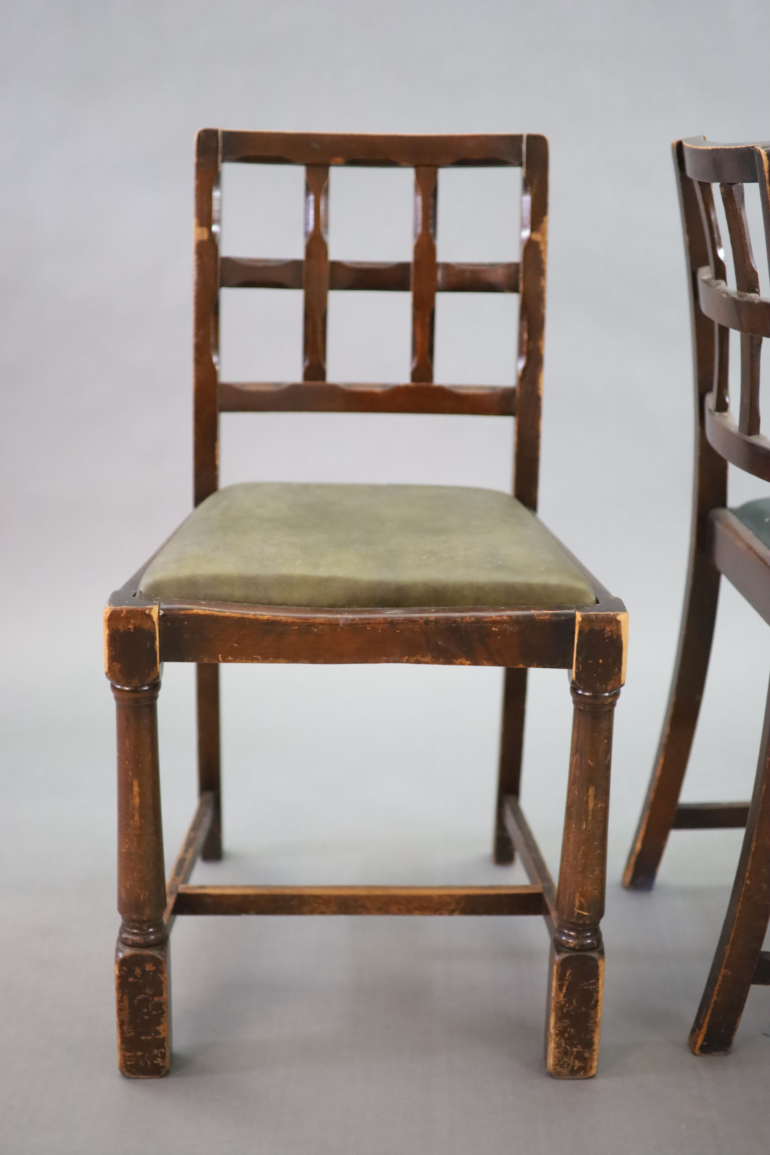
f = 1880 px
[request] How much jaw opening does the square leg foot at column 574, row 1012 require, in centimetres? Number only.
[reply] 4.8
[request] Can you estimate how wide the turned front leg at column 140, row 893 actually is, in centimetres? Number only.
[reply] 3.9
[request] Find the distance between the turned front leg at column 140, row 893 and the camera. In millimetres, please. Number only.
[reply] 1622
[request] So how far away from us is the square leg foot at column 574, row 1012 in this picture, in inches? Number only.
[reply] 65.2
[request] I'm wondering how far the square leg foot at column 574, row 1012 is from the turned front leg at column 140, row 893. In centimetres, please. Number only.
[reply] 39.4
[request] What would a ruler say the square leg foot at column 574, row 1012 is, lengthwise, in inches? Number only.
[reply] 4.4
